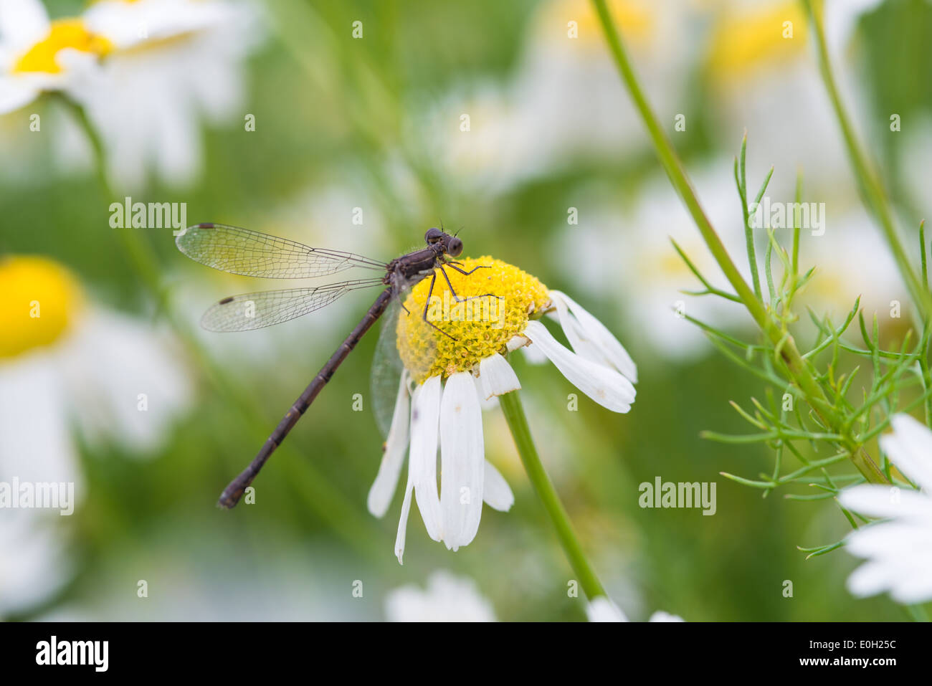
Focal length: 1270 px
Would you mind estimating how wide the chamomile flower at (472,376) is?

0.029 meters

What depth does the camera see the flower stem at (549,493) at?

0.116 meters

